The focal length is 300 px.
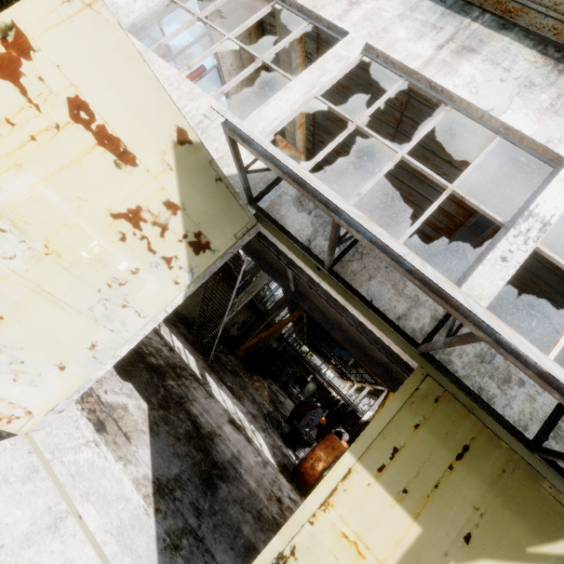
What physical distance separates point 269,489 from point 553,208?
8.87 m

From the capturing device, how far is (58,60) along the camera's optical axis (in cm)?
258

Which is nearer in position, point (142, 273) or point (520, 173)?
point (142, 273)

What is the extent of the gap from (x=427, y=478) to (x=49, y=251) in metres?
4.58

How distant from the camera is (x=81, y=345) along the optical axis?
11.7 feet

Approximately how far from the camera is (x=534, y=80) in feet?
15.1

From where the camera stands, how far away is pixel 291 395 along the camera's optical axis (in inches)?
1334

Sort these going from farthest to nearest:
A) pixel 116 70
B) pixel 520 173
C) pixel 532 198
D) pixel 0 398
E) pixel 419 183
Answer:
pixel 419 183, pixel 520 173, pixel 532 198, pixel 0 398, pixel 116 70

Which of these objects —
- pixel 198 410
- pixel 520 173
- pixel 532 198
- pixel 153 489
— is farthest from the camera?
pixel 198 410

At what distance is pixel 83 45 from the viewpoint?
8.60 ft

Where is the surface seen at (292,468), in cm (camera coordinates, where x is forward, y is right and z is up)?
(1157, 42, -719)

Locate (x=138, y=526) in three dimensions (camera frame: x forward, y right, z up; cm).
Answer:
(392, -185, -315)

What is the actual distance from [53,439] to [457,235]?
37.2ft

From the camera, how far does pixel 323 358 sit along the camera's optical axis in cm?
7213

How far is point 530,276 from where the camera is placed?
8.88m

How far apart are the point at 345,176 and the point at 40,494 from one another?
1219cm

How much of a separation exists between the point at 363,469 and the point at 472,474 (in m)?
1.14

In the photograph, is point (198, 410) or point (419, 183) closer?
point (198, 410)

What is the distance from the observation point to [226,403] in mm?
11371

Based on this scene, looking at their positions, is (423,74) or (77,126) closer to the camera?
(77,126)

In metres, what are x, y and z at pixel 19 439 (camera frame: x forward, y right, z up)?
(3.57, -3.07, -1.84)

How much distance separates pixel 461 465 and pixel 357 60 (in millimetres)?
6286

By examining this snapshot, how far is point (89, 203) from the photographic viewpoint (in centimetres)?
308
